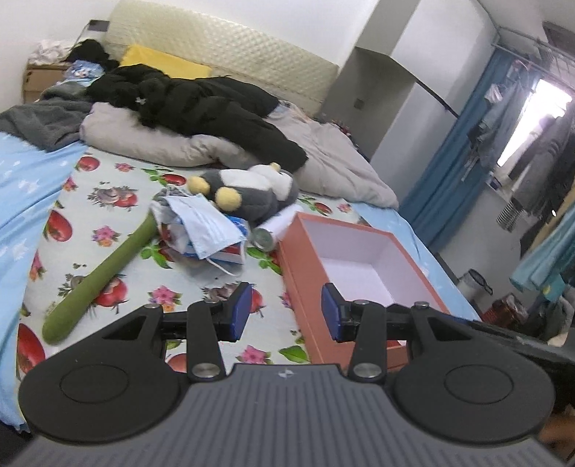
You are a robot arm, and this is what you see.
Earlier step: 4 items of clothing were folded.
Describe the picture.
A black gripper is held over a bed with a flowered sheet, holding a long green object, an open box, a pile of clothes and rumpled bedding, with garments hanging at the right.
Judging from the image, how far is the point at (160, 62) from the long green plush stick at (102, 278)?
164.3 cm
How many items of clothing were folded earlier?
4 items of clothing were folded earlier.
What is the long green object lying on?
It is lying on the flowered bedsheet.
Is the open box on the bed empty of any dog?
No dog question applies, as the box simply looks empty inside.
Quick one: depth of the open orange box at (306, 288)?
49.2 cm
